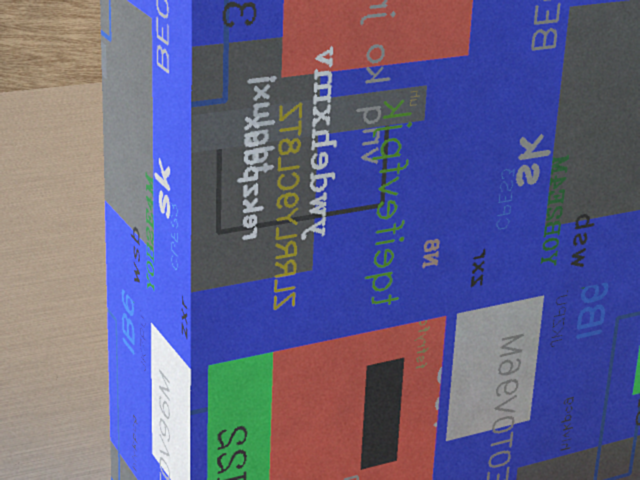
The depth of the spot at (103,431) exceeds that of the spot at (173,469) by 280mm.
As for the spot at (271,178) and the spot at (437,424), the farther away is the spot at (437,424).
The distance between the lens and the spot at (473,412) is 365mm.
